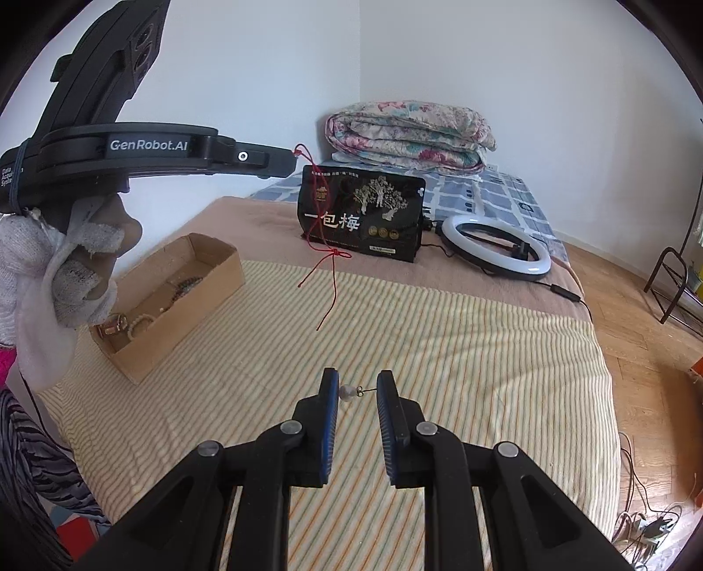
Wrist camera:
Prompt: depth of the spot at (206,148)
Round it. Don't use digits.
Response: nine centimetres

Prompt: Which of these is closer to the viewer: the spot at (254,306) or the spot at (436,116)?
Response: the spot at (254,306)

Prompt: how far away is the spot at (514,142) from the camera in this shot
Round it. Don't use digits.
Response: one hundred twelve centimetres

